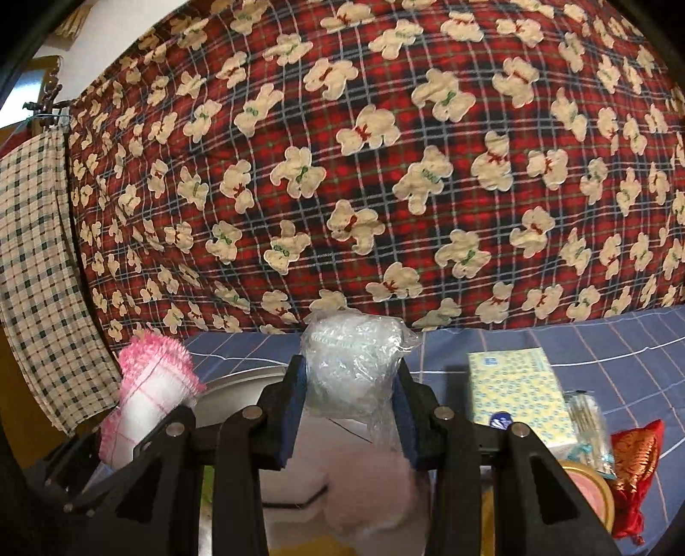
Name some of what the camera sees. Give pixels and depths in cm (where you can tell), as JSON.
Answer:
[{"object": "basin", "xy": [240, 389], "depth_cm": 26.9}, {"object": "yellow patterned tissue pack", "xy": [518, 389], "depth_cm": 18.5}, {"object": "blue checked cloth", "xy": [557, 342], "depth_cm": 29.1}, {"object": "crumpled clear plastic bag", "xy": [351, 368]}]

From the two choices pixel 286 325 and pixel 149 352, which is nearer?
pixel 149 352

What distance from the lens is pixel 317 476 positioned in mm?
167

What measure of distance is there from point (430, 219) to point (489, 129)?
144 millimetres

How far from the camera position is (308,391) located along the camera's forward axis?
0.384 feet

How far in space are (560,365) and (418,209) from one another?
28.2 centimetres

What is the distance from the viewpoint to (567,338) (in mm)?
290

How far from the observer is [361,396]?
0.111 meters

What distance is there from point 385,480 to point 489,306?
29.9 cm

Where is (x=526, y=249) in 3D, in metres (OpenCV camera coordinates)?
(0.251, -0.062, 0.299)

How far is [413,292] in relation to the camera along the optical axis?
362 millimetres

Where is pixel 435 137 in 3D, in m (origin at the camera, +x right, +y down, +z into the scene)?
(0.106, -0.185, 0.256)

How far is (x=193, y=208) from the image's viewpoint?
0.363 meters

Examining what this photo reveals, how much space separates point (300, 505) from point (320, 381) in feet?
0.375

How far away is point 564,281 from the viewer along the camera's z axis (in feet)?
1.011

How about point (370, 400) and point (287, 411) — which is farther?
point (370, 400)

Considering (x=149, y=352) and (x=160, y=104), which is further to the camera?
(x=160, y=104)

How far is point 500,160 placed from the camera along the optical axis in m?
0.253
